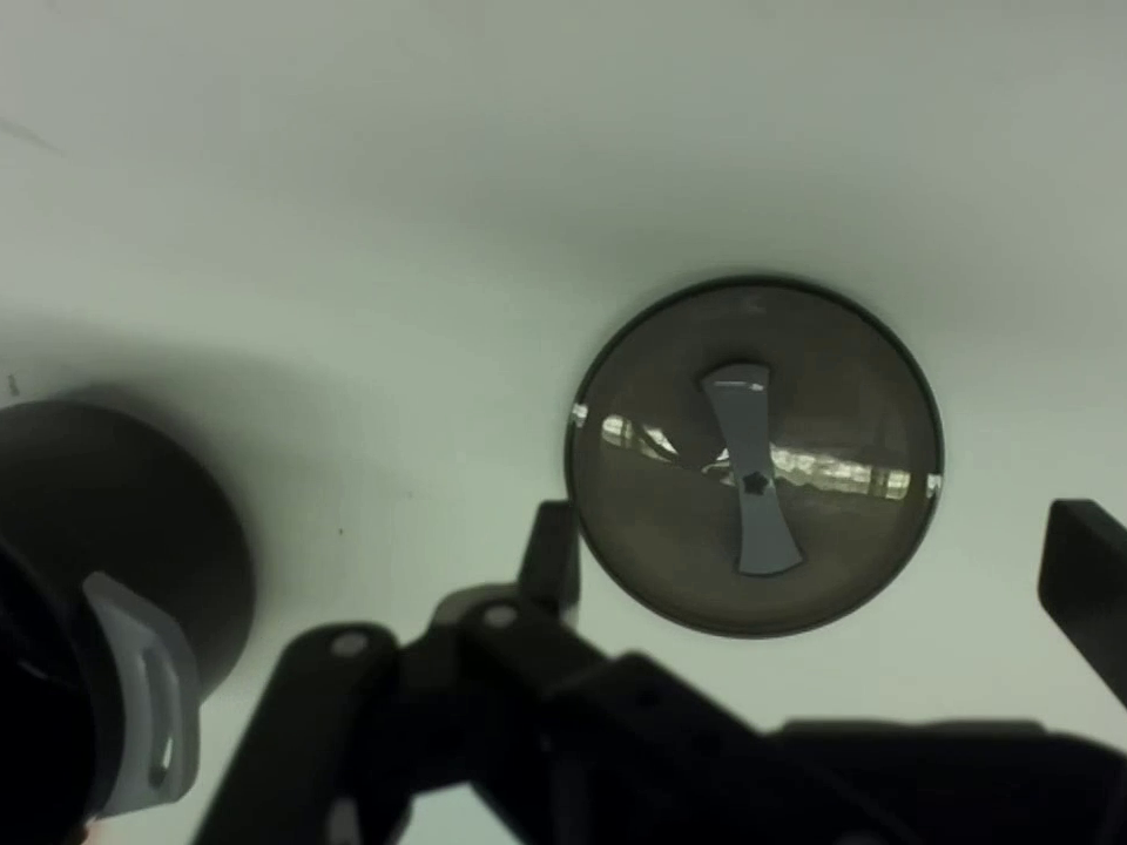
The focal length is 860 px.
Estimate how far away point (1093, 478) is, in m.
0.259
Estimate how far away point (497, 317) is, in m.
0.258
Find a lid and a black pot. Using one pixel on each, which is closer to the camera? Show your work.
Lid: at (757, 435), depth: about 25.6 cm
Black pot: at (74, 596), depth: about 19.6 cm
Comparison: 19.6 < 25.6
Closer to the camera: black pot
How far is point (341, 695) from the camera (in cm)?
9.9
